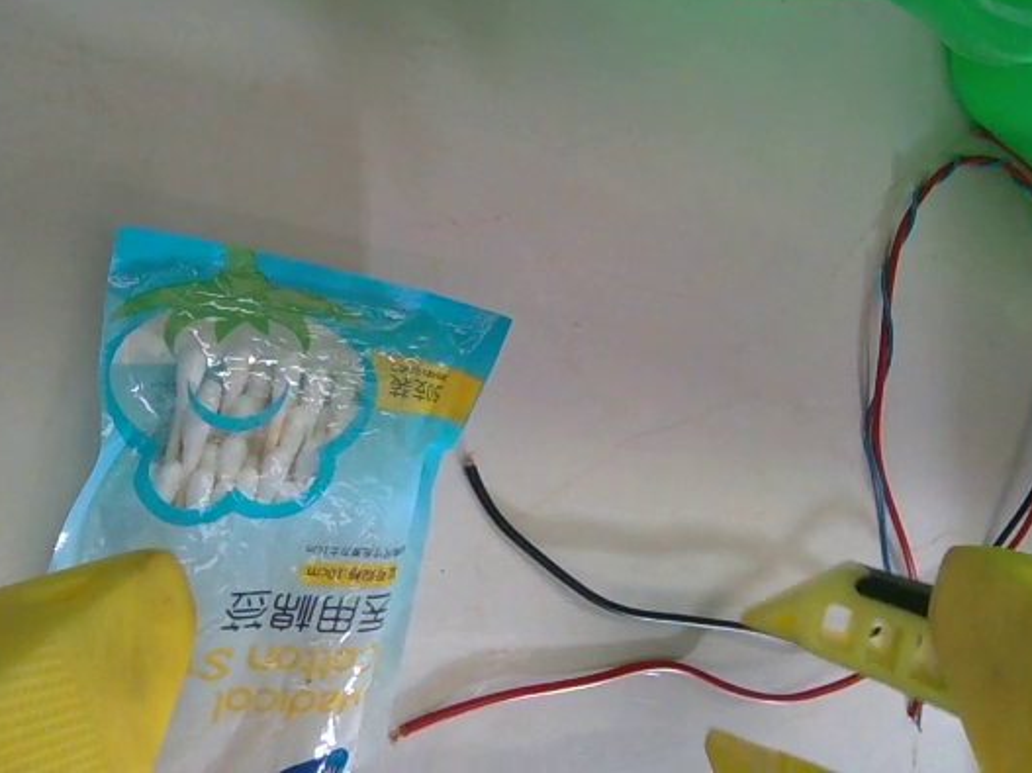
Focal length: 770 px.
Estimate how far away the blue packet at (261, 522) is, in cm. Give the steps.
Real span ≈ 8.2 cm
Opposite edges: (88, 480), (419, 561)
Apparent span = √((419 - 88)² + (561 - 480)²) = 341 px
Distance from the camera = focal length × real span / apparent span = 770 × 8.2 / 341 = 18.5 cm
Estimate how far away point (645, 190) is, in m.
0.245
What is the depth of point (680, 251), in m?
0.255
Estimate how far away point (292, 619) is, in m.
0.185
